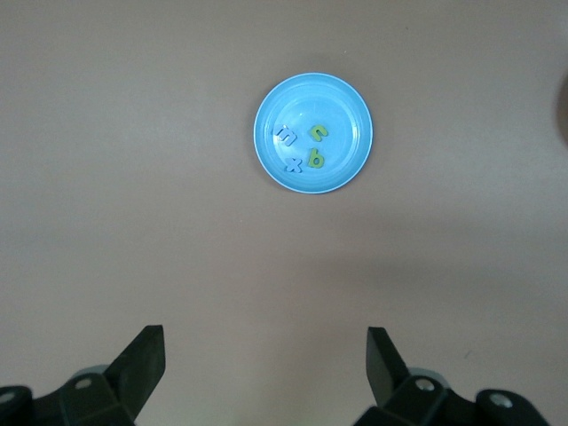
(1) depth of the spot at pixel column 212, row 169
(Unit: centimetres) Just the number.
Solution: 61.3
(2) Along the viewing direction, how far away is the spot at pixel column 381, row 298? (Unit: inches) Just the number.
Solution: 25.2
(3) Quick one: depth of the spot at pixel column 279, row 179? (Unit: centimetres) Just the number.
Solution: 59.2
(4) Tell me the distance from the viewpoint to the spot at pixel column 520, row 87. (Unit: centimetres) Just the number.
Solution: 58.7
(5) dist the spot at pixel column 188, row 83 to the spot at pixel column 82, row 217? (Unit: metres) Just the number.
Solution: 0.312
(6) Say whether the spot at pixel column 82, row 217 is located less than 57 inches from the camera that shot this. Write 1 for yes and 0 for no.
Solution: 1
